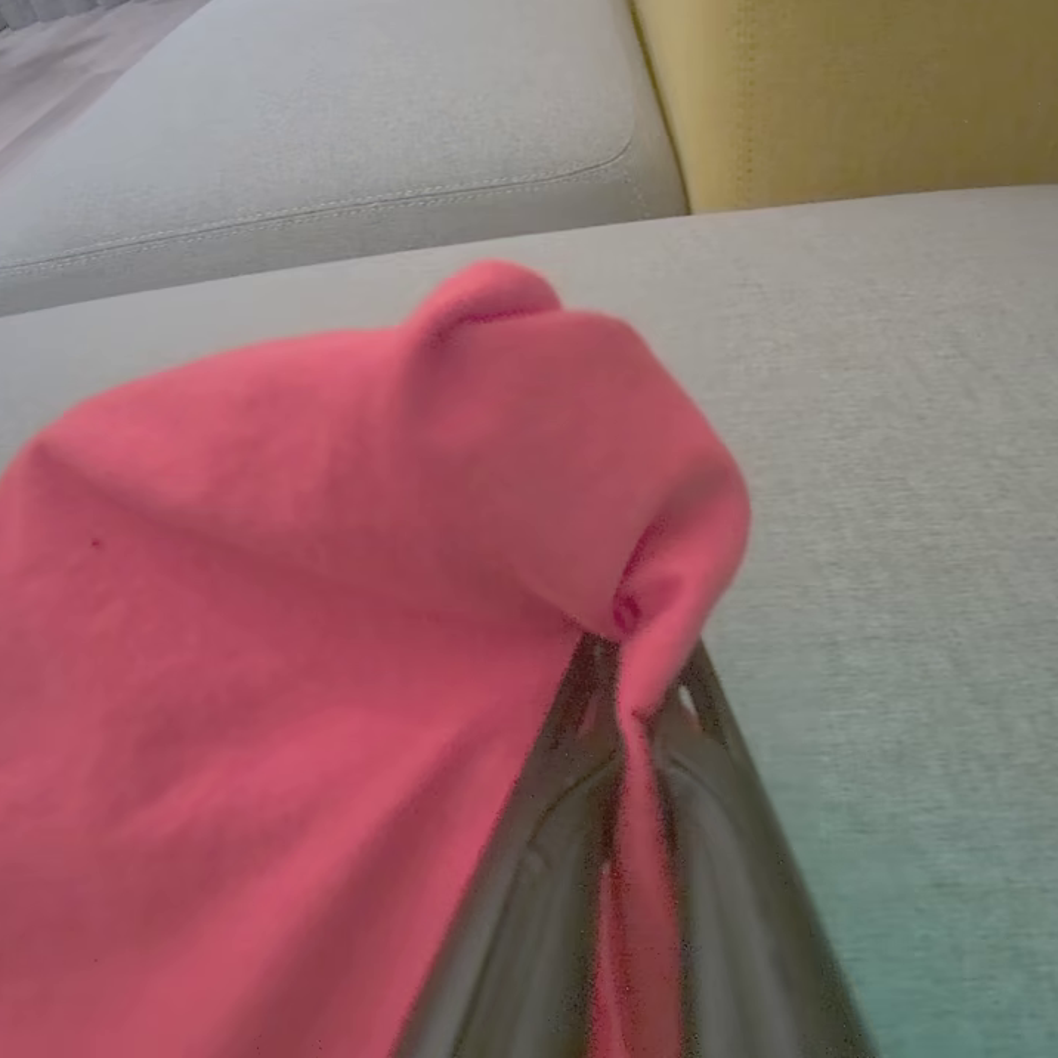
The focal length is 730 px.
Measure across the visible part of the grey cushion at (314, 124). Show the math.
Physical span ≈ 50.3 cm
Edges: (26, 167), (646, 75)
Apparent span = √((646 - 26)² + (167 - 75)²) = 627 px
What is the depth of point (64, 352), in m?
0.317
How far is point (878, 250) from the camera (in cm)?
31.2
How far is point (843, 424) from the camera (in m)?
0.233
